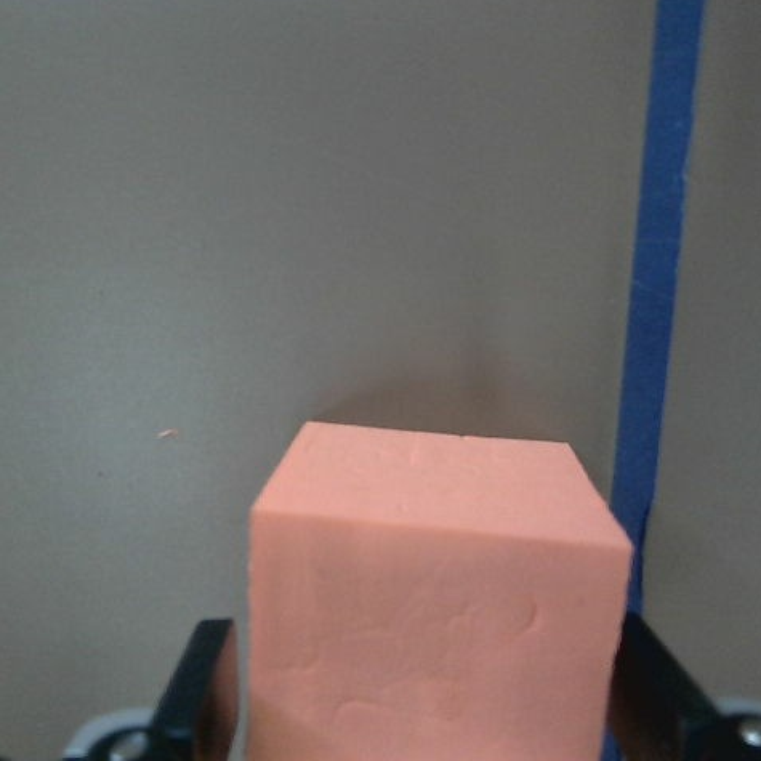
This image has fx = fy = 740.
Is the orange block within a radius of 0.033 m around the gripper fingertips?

No

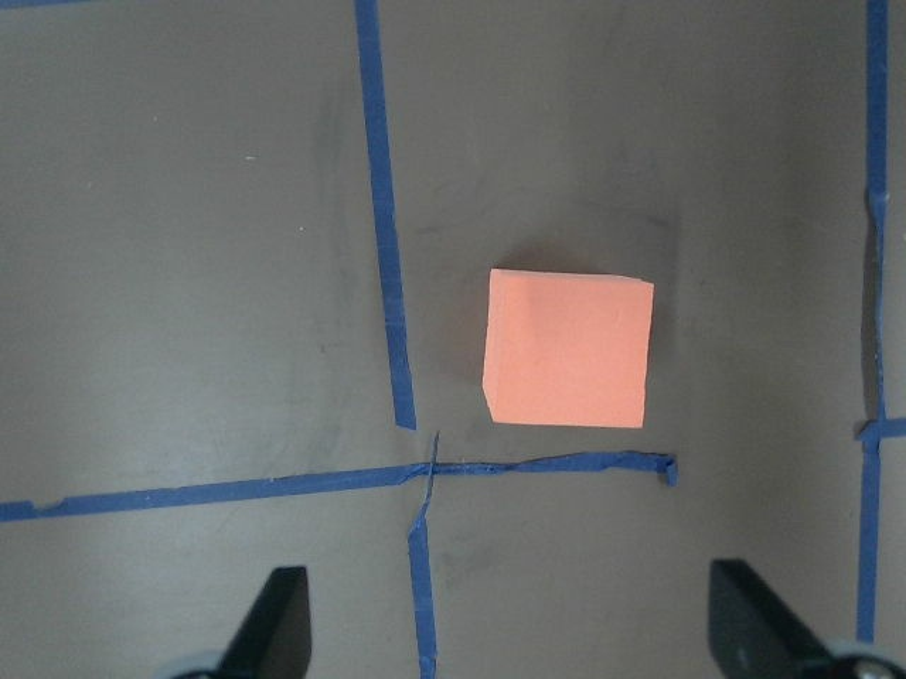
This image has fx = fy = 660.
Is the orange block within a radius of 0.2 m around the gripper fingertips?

Yes

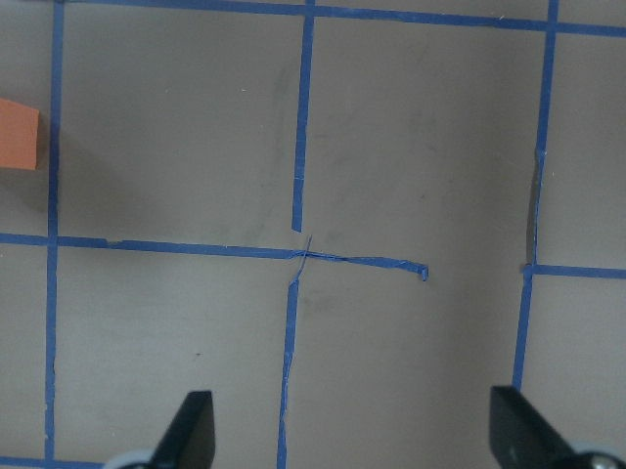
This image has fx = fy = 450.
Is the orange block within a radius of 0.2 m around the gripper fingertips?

No

